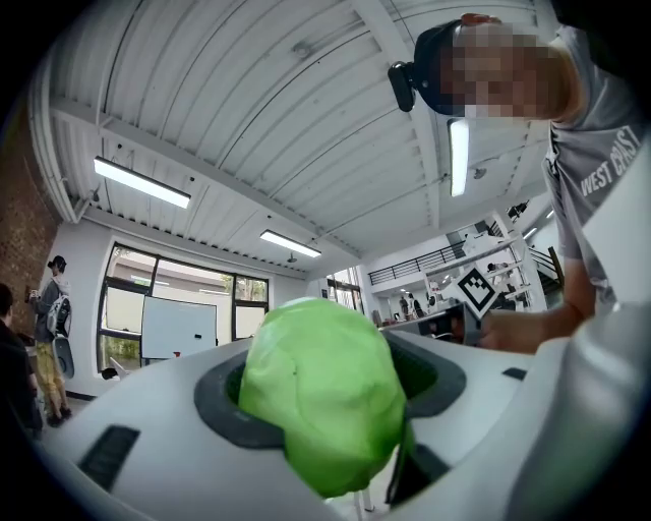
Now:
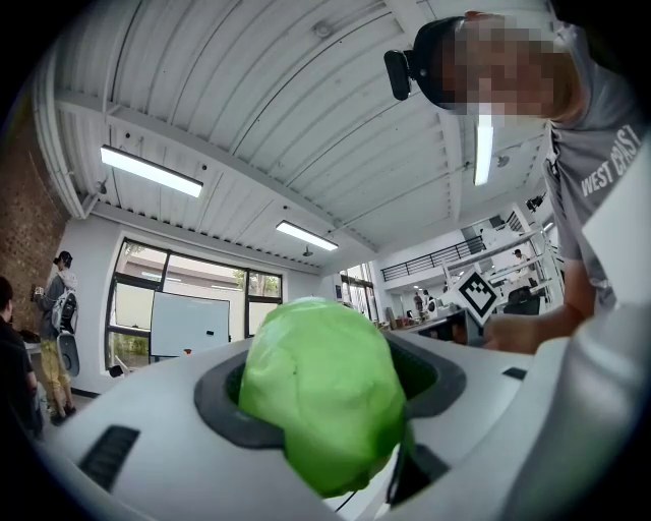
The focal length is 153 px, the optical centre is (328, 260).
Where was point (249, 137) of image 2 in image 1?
[234, 153]
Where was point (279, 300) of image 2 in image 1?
[265, 304]
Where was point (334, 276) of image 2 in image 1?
[320, 280]
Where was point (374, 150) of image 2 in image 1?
[353, 164]
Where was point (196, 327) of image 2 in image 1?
[185, 330]
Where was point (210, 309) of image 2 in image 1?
[197, 313]
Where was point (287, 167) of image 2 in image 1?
[270, 180]
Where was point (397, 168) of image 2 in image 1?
[375, 180]
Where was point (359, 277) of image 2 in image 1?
[346, 281]
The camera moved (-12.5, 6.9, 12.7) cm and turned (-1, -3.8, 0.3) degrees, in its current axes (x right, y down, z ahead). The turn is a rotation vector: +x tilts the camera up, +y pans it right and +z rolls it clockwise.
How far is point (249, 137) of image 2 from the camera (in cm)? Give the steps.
Match in image 1: (234, 153)
Lens distortion: too large to triangulate
Depth by eye ≈ 117.0 cm
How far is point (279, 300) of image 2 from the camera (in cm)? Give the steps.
Match in image 1: (265, 304)
Lens distortion: small
With the camera's turn undone = (265, 304) rotated by (1, 3.8, -0.3) degrees = (277, 300)
Parallax in x = 277 - 279 = -2 px, too small to triangulate
Depth by eye ≈ 384.1 cm
